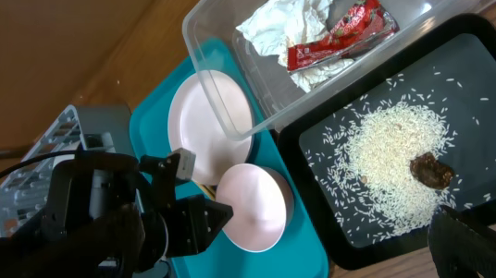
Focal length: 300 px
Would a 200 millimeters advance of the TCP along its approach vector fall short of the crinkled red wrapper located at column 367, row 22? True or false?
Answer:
true
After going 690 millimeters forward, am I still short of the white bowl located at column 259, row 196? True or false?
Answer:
false
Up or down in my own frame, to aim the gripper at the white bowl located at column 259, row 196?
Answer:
down
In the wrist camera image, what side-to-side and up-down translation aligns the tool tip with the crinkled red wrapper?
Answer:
right 96 millimeters, up 19 millimeters
